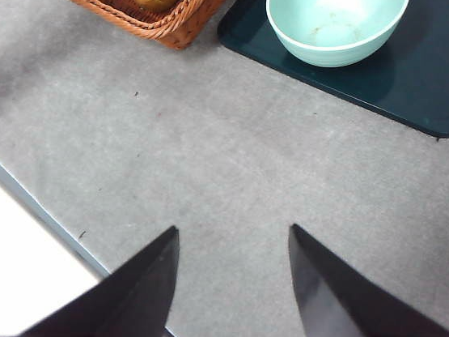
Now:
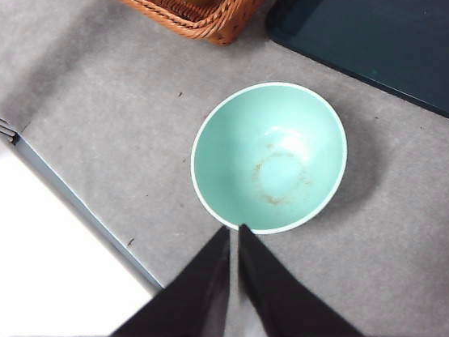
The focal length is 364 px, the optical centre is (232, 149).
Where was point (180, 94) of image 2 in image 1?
[136, 93]
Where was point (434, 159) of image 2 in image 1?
[364, 148]
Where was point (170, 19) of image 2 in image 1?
[126, 20]
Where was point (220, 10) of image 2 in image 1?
[174, 13]
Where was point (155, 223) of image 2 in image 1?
[108, 216]
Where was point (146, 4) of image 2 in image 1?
[103, 7]
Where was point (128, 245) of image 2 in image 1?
[79, 238]
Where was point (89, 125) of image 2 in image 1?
[43, 124]
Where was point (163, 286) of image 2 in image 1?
[110, 275]
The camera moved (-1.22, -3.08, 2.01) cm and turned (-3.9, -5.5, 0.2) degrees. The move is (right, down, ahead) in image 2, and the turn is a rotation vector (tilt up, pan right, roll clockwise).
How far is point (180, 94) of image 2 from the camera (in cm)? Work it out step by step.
In image 1: (136, 93)
Lens distortion: small
Corrected for the turn = (136, 93) rotated by (3.9, 5.5, -0.2) degrees = (171, 69)
Shift in y = 69 - 94 = -25 px
Pixels from centre = 69 - 149 = -80 px
Depth = (focal length × move down - pixels from centre × move ahead) / shift = (364 × (-3.08) - (-80) × 2.01) / (-25) = (-1121.12 - (-160.8)) / (-25) = -960.32 / (-25) = 38.4 cm
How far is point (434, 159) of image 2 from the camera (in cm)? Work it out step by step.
In image 1: (364, 148)
Lens distortion: small
Corrected for the turn = (364, 148) rotated by (3.9, 5.5, -0.2) degrees = (405, 122)
Shift in y = 122 - 159 = -37 px
Pixels from centre = 122 - 149 = -27 px
Depth = (focal length × move down - pixels from centre × move ahead) / shift = (364 × (-3.08) - (-27) × 2.01) / (-37) = (-1121.12 - (-54.27)) / (-37) = -1066.85 / (-37) = 28.8 cm
